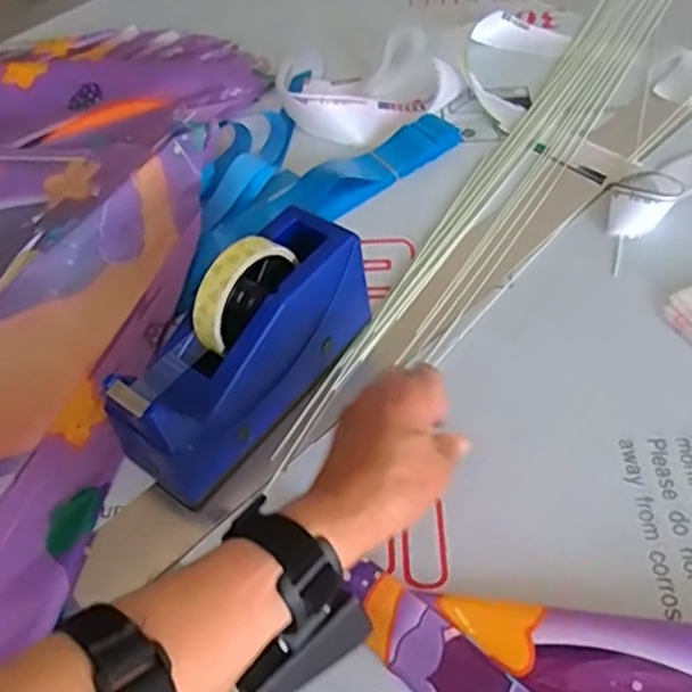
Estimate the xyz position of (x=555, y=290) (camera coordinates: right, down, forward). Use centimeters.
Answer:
(16.9, -4.4, 58.5)

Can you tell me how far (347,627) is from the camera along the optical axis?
37.6cm

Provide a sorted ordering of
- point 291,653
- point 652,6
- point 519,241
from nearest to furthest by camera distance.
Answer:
1. point 291,653
2. point 519,241
3. point 652,6

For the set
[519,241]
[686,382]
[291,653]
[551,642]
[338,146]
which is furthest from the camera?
[338,146]

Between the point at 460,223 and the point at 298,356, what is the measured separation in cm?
21.7

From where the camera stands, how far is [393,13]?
898mm

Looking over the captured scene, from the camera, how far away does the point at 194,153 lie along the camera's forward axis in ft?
2.091

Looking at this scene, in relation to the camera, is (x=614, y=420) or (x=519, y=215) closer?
(x=614, y=420)

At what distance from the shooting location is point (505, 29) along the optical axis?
0.801m

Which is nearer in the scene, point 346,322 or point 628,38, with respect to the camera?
point 346,322

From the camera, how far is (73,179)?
672mm

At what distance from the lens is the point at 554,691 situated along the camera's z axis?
399mm

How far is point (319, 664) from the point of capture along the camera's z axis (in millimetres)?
371

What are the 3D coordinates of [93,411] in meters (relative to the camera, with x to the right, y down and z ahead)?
(-0.182, 0.047, 0.525)

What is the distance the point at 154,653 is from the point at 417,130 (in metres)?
0.553

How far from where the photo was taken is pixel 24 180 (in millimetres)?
684

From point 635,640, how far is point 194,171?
1.616 ft

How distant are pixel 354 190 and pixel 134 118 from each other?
242 millimetres

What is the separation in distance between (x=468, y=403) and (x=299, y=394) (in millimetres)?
123

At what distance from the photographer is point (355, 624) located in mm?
379

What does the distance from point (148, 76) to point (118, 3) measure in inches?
10.40

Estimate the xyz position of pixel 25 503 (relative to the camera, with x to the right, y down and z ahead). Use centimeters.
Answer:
(-21.4, 10.5, 48.5)
